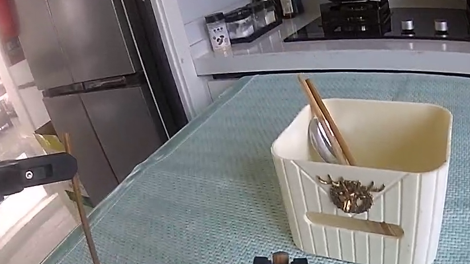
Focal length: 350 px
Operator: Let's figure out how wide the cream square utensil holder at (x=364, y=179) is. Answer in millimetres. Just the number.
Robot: 153
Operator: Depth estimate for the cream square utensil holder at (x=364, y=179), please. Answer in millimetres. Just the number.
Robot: 281
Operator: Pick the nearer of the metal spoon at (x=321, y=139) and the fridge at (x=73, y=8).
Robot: metal spoon
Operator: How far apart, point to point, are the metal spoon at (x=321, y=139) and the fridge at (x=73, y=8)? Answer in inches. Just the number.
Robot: 43.2
